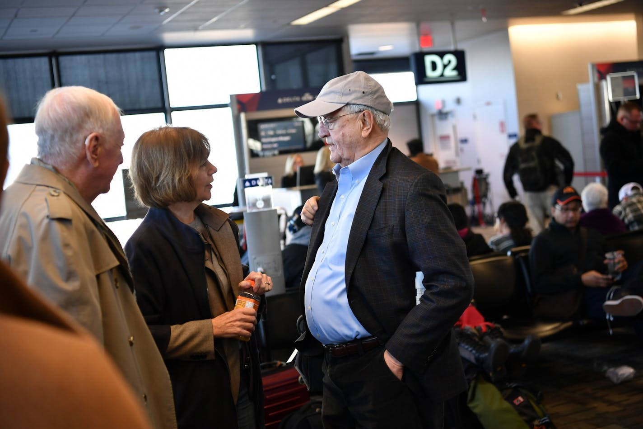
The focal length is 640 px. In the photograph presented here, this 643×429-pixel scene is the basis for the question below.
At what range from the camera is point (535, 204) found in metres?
8.93

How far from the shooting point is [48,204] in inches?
52.3

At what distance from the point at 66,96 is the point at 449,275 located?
1136 mm

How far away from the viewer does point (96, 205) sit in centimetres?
1062

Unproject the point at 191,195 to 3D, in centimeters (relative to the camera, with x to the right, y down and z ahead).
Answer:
(-41, -6, 200)

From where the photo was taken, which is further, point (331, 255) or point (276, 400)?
point (276, 400)

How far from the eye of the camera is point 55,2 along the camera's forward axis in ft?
24.4

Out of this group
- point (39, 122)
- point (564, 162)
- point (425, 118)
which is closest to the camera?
point (39, 122)

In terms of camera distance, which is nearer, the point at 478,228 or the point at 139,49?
the point at 139,49

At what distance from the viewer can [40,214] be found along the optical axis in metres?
1.31

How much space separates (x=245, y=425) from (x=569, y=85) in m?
13.6

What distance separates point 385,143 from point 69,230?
110 cm

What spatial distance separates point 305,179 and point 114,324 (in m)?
8.18

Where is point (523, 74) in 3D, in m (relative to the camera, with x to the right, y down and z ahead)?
(4.28, -2.97, 13.53)

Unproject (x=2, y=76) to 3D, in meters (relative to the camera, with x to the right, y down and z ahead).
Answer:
(-4.90, -2.12, 9.77)

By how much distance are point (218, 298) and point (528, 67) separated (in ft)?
42.5

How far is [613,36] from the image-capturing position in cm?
1451

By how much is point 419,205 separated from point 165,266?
0.78 metres

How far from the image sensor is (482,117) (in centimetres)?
1476

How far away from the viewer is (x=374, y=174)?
6.60ft

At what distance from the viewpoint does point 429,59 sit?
10.9 m

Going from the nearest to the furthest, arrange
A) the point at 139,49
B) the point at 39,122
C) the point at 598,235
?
1. the point at 39,122
2. the point at 598,235
3. the point at 139,49

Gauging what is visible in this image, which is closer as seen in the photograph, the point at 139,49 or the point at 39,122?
the point at 39,122
